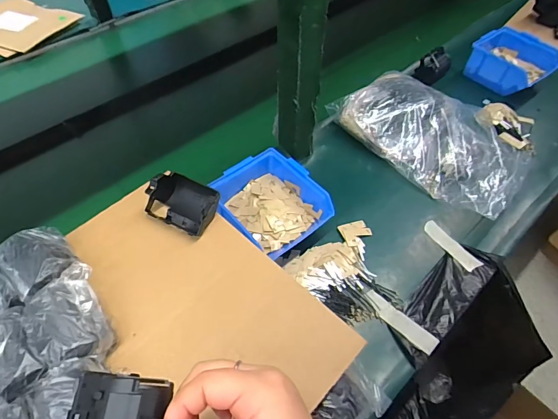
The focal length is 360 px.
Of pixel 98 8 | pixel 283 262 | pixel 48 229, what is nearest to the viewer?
pixel 48 229

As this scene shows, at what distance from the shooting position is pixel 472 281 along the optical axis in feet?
1.592

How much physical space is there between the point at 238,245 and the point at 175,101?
457mm

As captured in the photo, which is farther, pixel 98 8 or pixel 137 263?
pixel 98 8

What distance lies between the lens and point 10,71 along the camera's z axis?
83.4 centimetres

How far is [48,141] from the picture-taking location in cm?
65.2

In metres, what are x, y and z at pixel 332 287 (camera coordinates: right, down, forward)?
(0.069, 0.101, 0.473)

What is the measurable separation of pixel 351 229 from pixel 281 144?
17.8 cm

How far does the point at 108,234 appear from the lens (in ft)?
1.283

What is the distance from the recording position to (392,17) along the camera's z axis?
987 mm

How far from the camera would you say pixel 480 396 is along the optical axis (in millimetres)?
639

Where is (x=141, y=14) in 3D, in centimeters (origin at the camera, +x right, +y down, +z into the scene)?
(-38.3, -54.3, 100.6)

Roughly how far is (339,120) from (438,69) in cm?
27.3

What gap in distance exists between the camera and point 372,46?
922 mm

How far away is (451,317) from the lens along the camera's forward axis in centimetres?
45.1

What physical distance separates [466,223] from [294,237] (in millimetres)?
260

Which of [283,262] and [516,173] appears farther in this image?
[516,173]

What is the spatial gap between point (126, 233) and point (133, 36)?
806 mm

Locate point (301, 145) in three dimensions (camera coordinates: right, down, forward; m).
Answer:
(0.034, -0.100, 0.575)

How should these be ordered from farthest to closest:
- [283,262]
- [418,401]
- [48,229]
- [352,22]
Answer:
[352,22] → [418,401] → [283,262] → [48,229]

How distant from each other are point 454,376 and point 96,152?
785mm

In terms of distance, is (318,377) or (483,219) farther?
(483,219)

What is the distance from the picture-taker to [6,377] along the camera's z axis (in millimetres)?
273
